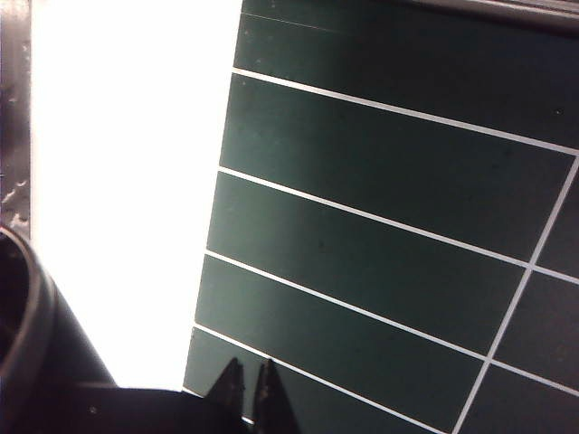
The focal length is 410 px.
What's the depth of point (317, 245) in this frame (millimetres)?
About 319 mm.
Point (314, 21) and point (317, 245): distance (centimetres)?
Around 16.0 cm.
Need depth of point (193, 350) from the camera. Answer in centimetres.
Around 38.9 cm.
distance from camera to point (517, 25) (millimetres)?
Approximately 240 mm.
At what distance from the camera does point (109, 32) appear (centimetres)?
26.3 cm, roughly.
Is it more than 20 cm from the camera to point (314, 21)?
Yes.
